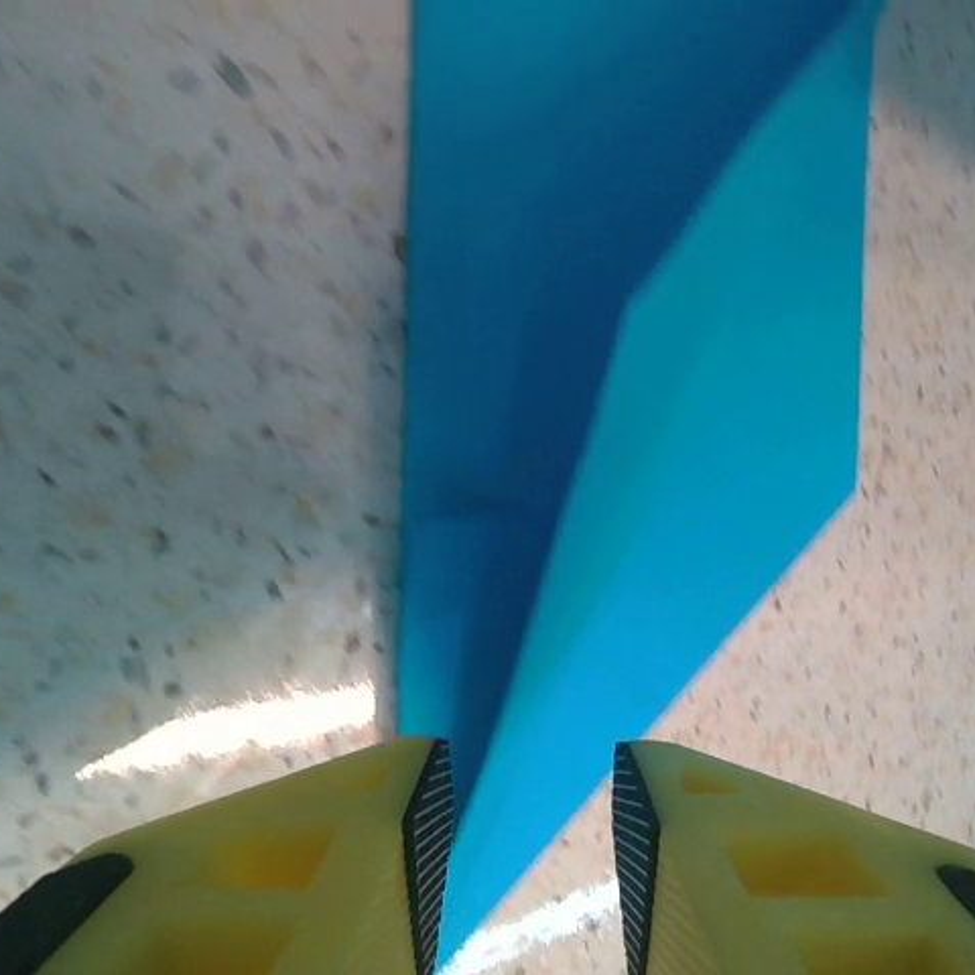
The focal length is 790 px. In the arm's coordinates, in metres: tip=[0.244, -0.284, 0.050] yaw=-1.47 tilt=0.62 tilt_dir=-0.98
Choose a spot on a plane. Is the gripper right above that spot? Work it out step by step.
Plane: at (685, 407)
Going straight down, the gripper lands at: (400, 657)
Error right in the image: about 0.055 m
Error up in the image: about 0.038 m
Image right, in the arm's axes = (cos(yaw), sin(yaw)) = (cos(-1.47), sin(-1.47)) = (0.101, -0.995)
Image up, in the arm's axes = (-sin(yaw), cos(yaw)) = (0.995, 0.101)
Move = error right * image right + error up * image up = 0.055 * (0.101, -0.995) + 0.038 * (0.995, 0.101) = (0.043, -0.051) m
Target = tip + move = (0.244, -0.284) + (0.043, -0.051) = (0.287, -0.335) m
Distance to move = sqrt(0.043^2 + (-0.051)^2) = 0.067 m
Lined up (within 0.02 m)? 0.067 >= 0.02, so no
